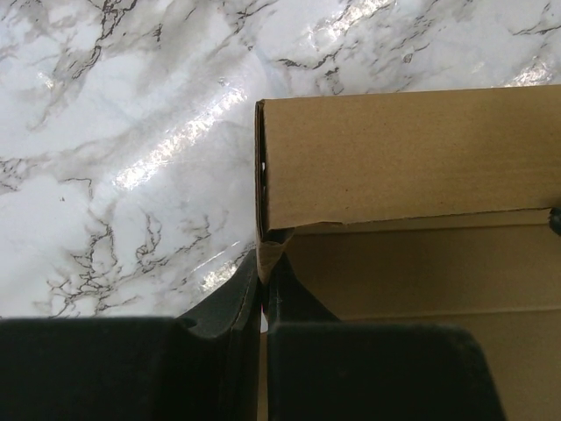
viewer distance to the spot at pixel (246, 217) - 18.9cm.
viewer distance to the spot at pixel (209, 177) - 18.3cm.
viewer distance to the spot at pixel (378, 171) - 9.4cm.
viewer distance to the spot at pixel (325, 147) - 9.9cm.
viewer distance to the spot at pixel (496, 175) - 9.2cm.
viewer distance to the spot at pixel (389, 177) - 9.3cm.
